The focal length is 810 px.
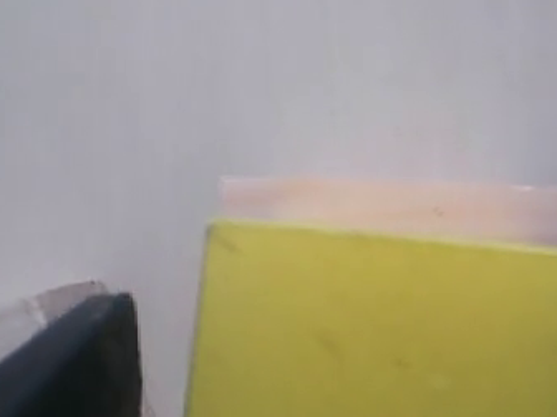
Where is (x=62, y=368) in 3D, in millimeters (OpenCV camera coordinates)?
(-24, 18, 98)

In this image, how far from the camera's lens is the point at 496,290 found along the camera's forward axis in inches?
4.68

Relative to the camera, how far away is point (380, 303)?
0.398ft

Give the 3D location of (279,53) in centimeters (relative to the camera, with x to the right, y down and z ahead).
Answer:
(0.0, -5.1, 26.5)

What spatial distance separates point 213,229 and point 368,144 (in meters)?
0.143

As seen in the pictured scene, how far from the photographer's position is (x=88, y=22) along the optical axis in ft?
0.899

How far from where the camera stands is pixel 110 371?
4.39 inches

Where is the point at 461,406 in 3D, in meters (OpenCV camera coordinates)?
(0.027, 0.029, 0.119)

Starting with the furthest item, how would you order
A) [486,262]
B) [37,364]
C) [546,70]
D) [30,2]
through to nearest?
[30,2], [546,70], [486,262], [37,364]

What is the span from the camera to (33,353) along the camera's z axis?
102 millimetres

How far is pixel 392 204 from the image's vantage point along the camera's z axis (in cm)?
18.4

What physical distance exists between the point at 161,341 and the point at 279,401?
0.152 meters

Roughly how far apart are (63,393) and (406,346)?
48 mm

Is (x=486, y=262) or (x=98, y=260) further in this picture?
(x=98, y=260)

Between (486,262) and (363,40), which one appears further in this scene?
(363,40)

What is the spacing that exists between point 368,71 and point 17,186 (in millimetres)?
119

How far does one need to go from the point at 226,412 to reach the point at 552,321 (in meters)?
0.050

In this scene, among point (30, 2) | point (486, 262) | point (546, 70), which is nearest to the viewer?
point (486, 262)

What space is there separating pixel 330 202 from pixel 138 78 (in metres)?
0.111

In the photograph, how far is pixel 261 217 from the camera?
18.7 cm

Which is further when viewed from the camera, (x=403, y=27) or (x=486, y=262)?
(x=403, y=27)

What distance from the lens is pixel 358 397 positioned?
12.1 cm

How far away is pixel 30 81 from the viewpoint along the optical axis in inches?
10.89
